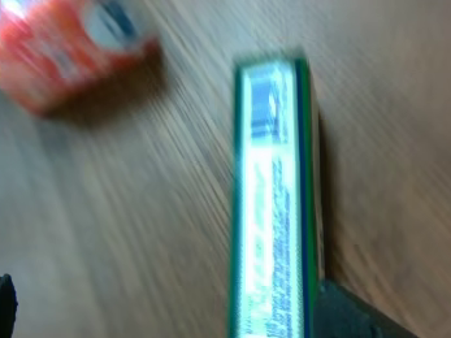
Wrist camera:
To be in line with the narrow green box near column 276, row 225, the fingertips should slide 3.2 centimetres right.
The along-axis distance from the fingertips to the narrow green box near column 276, row 225 works out to 2.8 centimetres.
